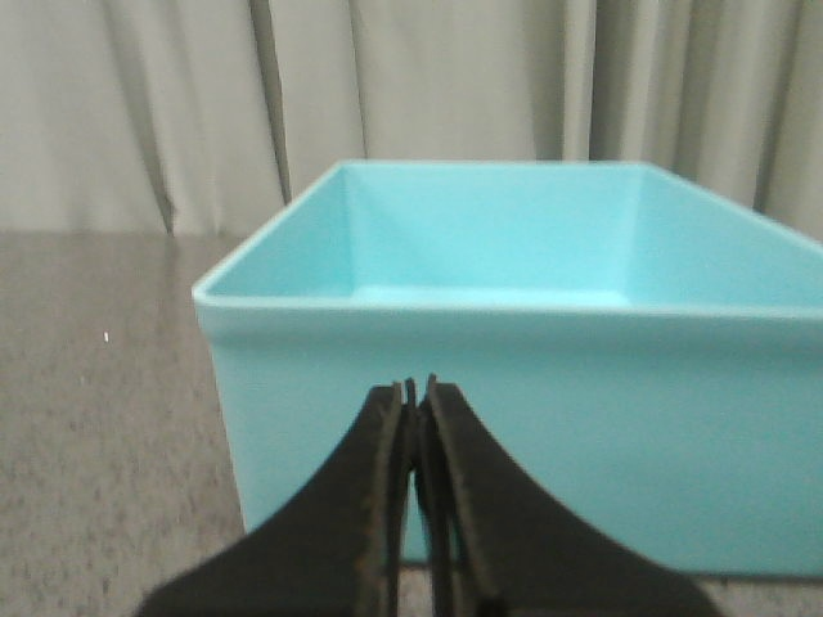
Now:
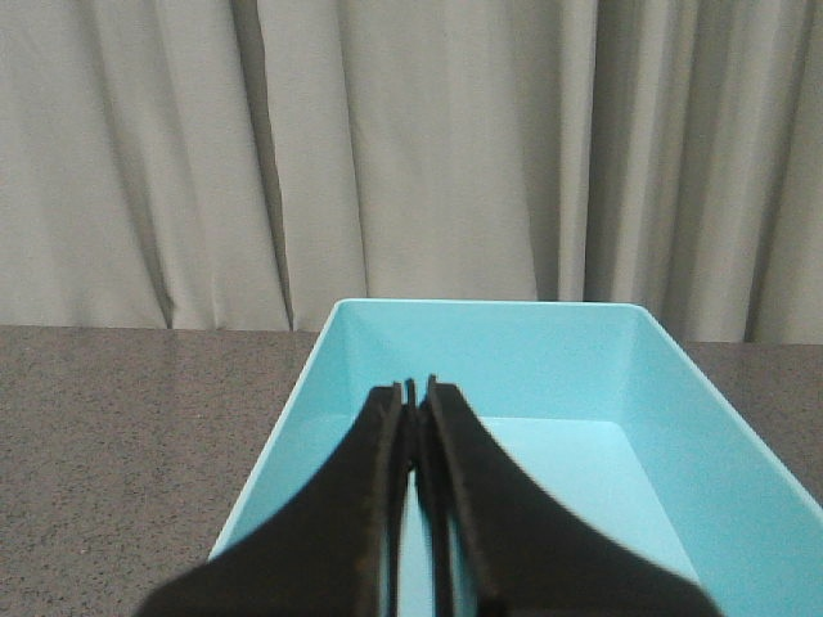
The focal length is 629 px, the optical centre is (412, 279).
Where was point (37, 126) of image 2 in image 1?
[37, 22]
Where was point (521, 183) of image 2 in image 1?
[524, 76]
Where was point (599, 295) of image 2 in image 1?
hidden
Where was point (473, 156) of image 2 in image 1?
[475, 45]
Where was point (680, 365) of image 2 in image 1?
[686, 193]
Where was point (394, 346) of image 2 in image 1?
[395, 215]
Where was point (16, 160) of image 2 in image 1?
[15, 58]
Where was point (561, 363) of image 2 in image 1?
[564, 229]
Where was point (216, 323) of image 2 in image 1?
[216, 226]
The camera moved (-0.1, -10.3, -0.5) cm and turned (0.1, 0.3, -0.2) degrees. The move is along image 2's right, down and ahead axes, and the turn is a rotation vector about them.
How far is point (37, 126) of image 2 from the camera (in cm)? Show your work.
Same point in image 1: (37, 22)
Lens distortion: small
Corrected for the turn = (37, 22) rotated by (-0.1, -0.3, 0.2) degrees = (34, 21)
Shift in y = 21 - 126 = -105 px
Pixels from centre = 21 - 279 = -258 px
Depth = (focal length · move down - pixels from centre · move ahead) / shift = (629 · (-10.3) - (-258) · (-0.5)) / (-105) = (-6478.7 - 129) / (-105) = -6607.7 / (-105) = 62.9 cm
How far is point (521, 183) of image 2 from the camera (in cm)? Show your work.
Same point in image 1: (524, 76)
Lens distortion: small
Corrected for the turn = (524, 76) rotated by (-0.1, -0.3, 0.2) degrees = (521, 78)
Shift in y = 78 - 183 = -105 px
Pixels from centre = 78 - 279 = -201 px
Depth = (focal length · move down - pixels from centre · move ahead) / shift = (629 · (-10.3) - (-201) · (-0.5)) / (-105) = (-6478.7 - 100.5) / (-105) = -6579.2 / (-105) = 62.7 cm
